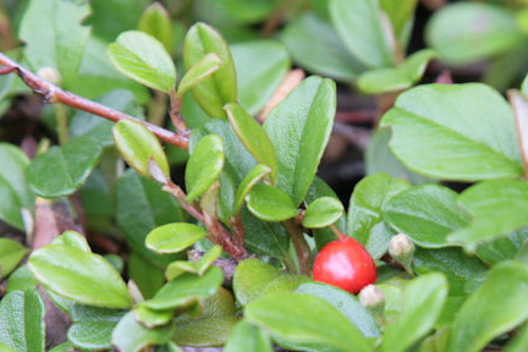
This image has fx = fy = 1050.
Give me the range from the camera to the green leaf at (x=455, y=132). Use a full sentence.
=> The depth at the green leaf at (x=455, y=132) is 11.8 centimetres.
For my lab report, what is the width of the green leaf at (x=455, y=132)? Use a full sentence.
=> From the image, the width of the green leaf at (x=455, y=132) is estimated at 1.1 centimetres.
